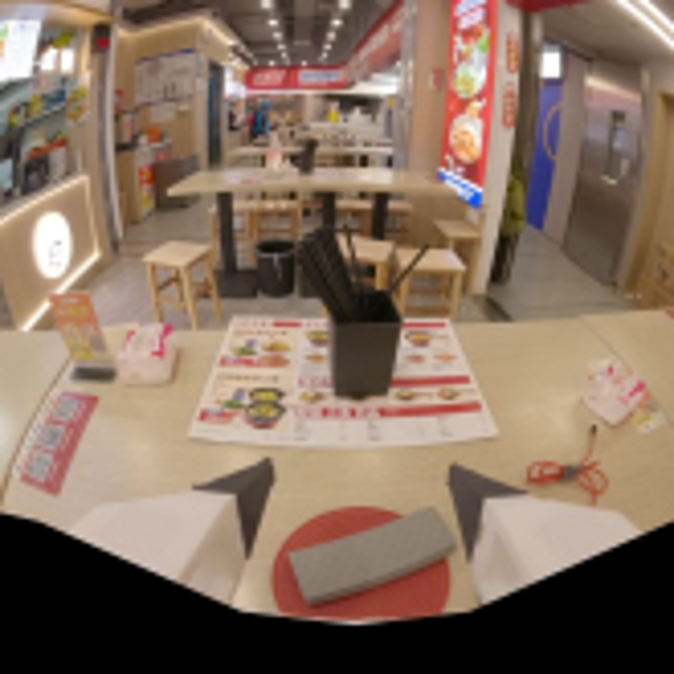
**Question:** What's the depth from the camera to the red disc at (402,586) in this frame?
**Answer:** 282 millimetres.

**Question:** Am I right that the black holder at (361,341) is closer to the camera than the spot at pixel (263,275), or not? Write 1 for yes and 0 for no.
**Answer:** 1

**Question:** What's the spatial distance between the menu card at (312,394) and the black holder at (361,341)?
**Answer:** 120 millimetres.

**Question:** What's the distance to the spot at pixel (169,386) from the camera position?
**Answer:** 510 millimetres.

